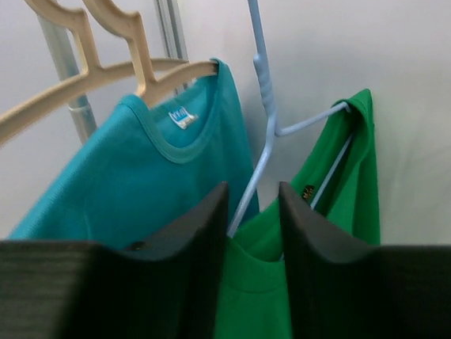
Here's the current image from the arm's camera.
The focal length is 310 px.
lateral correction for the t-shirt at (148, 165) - Left.
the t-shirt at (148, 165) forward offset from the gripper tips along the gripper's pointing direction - 5.0 cm.
